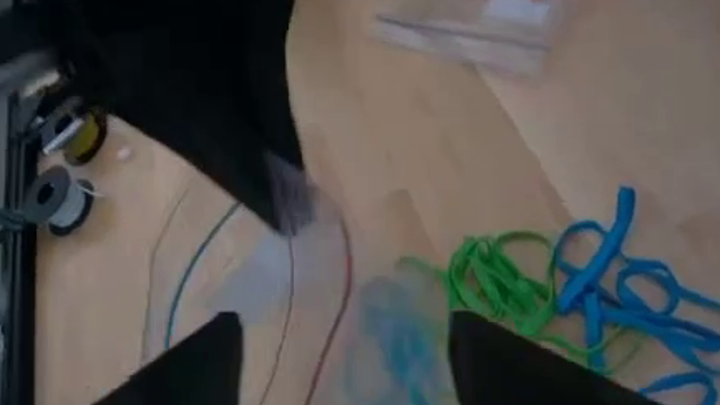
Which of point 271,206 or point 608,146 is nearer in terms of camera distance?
point 271,206

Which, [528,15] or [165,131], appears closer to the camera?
[165,131]

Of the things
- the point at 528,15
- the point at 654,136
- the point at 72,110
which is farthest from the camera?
the point at 72,110

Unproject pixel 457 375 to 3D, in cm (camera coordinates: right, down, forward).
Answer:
(1.8, 3.3, 10.2)

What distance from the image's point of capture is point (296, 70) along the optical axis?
50.3cm

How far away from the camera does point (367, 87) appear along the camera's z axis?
46.0cm

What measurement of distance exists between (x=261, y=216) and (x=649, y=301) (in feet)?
0.78

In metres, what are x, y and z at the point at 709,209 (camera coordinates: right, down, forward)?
(0.194, 0.005, 0.320)

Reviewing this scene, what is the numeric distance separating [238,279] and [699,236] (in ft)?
1.01

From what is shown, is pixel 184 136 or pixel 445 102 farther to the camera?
pixel 445 102

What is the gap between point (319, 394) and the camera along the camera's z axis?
0.35 meters

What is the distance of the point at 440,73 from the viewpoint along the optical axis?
0.43 meters

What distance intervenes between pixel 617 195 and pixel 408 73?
7.44 inches

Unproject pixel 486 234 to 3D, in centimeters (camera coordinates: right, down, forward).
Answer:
(8.2, 2.2, 36.2)

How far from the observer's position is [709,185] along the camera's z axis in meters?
0.33

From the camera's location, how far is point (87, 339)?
1.502 feet

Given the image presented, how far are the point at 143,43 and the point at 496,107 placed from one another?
309mm

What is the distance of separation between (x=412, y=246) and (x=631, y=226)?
0.13 meters

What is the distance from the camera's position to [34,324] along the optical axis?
0.49 meters

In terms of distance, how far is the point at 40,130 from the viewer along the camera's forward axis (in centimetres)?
60.0

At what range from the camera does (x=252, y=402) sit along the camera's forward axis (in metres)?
0.37

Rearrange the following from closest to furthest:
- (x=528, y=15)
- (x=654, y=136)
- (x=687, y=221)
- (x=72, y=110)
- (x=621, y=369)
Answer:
(x=621, y=369) < (x=687, y=221) < (x=654, y=136) < (x=528, y=15) < (x=72, y=110)

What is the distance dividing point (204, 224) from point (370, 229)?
0.522 feet
